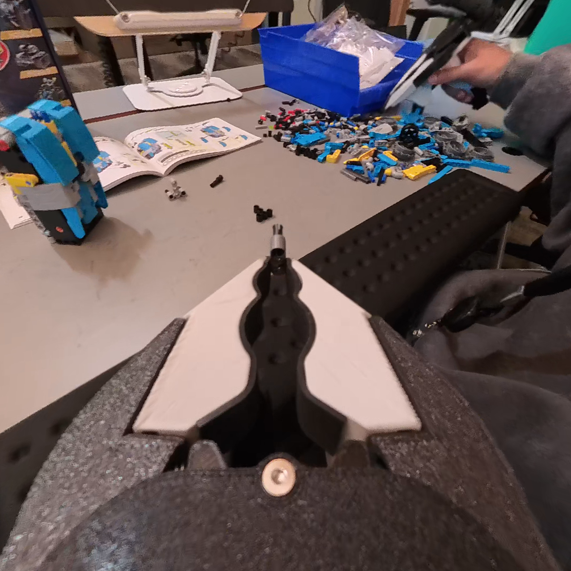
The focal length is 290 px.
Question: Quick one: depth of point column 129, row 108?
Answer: About 0.572 meters.

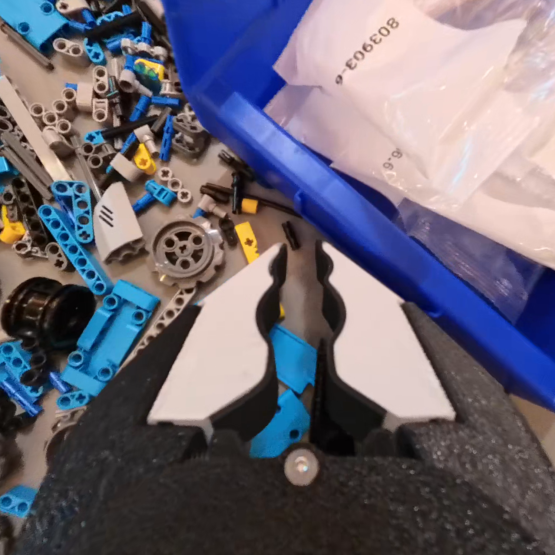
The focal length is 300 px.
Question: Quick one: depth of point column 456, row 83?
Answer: About 0.083 meters.

